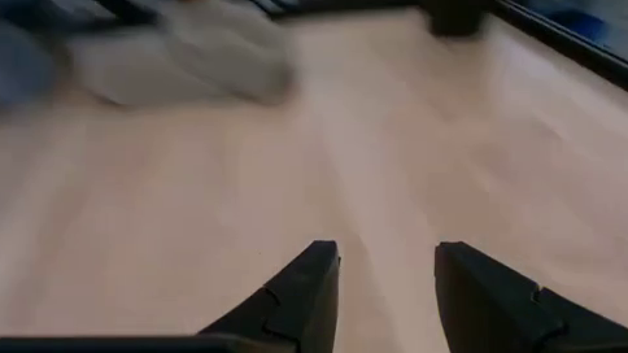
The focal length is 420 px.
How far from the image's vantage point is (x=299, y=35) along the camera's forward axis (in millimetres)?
561

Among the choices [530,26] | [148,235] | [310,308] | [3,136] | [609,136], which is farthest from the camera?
[530,26]

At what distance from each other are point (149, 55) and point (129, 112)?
0.194 ft

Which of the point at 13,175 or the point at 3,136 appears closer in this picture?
the point at 13,175

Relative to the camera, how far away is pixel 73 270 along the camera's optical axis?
0.841ft

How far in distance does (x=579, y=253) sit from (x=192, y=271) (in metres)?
0.225

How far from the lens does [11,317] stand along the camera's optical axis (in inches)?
9.16

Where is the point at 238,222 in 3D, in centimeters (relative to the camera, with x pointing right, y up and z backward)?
(-4.9, -3.0, -27.8)

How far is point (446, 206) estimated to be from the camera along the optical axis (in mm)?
275

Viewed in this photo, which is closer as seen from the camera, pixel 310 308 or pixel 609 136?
pixel 310 308

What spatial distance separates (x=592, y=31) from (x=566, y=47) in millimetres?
2271

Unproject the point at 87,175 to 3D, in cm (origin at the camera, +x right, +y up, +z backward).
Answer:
(-17.2, 0.1, -33.4)

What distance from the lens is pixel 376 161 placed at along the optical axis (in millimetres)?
322

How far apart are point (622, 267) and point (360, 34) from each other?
424 millimetres

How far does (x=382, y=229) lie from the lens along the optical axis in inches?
10.36

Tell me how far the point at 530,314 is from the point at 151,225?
0.854 feet

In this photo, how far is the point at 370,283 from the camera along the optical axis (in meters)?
0.231

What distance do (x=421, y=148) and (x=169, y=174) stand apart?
0.196 metres

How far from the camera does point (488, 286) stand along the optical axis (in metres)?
0.074

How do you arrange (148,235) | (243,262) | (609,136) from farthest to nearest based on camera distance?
(609,136)
(148,235)
(243,262)

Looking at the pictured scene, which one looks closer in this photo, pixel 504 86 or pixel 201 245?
pixel 201 245

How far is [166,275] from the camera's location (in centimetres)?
24.8

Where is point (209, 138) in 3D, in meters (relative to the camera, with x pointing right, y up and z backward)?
(-0.088, 0.033, -0.367)
